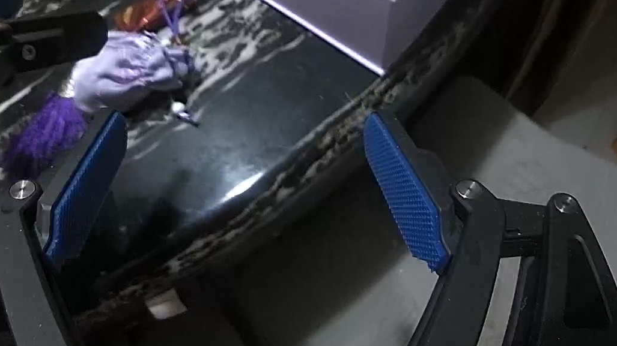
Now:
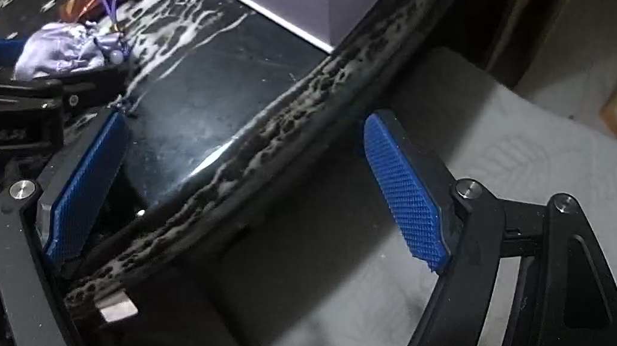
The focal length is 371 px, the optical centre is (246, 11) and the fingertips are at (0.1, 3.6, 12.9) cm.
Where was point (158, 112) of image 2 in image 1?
[220, 121]
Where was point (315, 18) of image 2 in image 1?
[370, 43]
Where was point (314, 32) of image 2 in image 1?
[368, 56]
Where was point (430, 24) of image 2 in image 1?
[460, 52]
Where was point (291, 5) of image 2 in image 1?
[346, 29]
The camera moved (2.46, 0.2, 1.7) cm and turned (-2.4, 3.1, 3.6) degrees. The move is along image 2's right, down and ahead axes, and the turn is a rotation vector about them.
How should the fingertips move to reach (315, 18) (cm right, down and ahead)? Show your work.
In image 1: (370, 43)
Lens distortion: too large to triangulate
Depth ≈ 18.3 cm
Right of the camera = (x - centre x) · depth / focal length = (315 - 246) · 18.3 / 371 = 3.4 cm
Down from the camera = (y - centre y) · depth / focal length = (18 - 11) · 18.3 / 371 = 0.3 cm
Offset = (right, down, depth) - fingertips = (3.4, 0.3, 18.3) - (0.1, 3.6, 12.9) = (3.3, -3.3, 5.4) cm
Between the fingers? no
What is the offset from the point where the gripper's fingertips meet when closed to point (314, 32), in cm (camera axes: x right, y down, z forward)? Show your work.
In image 1: (368, 56)
Lens distortion: too large to triangulate
Depth ≈ 19.3 cm
Right of the camera = (x - centre x) · depth / focal length = (314 - 246) · 19.3 / 371 = 3.5 cm
Down from the camera = (y - centre y) · depth / focal length = (32 - 11) · 19.3 / 371 = 1.1 cm
Offset = (right, down, depth) - fingertips = (3.5, 1.1, 19.3) - (0.1, 3.6, 12.9) = (3.4, -2.5, 6.4) cm
Between the fingers? no
